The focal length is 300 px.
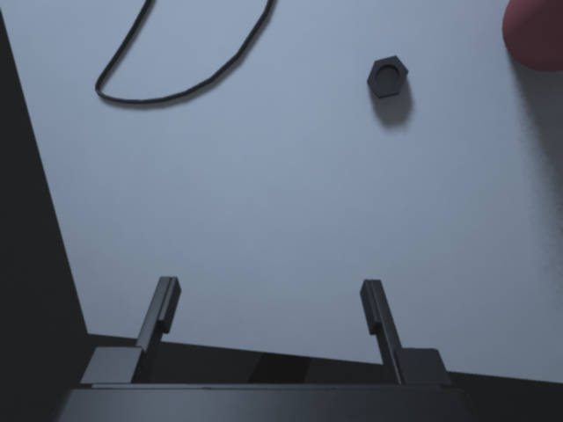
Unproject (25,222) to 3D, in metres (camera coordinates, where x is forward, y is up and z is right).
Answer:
(1.625, -0.065, -1.397)

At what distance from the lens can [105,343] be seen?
5.375 ft

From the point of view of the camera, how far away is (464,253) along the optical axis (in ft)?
0.794

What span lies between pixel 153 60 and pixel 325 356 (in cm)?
33.9

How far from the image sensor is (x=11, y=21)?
0.332 metres

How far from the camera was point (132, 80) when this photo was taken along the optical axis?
301 millimetres

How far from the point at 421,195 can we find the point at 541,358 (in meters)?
0.163

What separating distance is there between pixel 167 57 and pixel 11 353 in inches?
101.43

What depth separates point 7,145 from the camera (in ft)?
5.041

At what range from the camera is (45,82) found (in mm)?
336

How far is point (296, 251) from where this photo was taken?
28.7 centimetres

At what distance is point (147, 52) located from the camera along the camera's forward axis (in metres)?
0.289

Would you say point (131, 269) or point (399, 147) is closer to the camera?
point (399, 147)

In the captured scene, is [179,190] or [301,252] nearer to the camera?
[301,252]

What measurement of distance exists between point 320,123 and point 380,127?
4.9 cm

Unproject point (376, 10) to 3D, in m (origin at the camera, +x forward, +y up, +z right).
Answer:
(0.224, 0.151, 0.071)

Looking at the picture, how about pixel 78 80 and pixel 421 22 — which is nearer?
pixel 421 22
